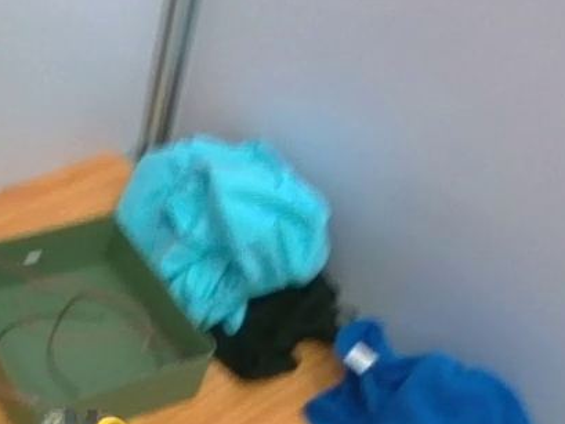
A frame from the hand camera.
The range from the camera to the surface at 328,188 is 955 mm.
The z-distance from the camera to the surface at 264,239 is 864 mm.
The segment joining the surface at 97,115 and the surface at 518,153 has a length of 462 mm.
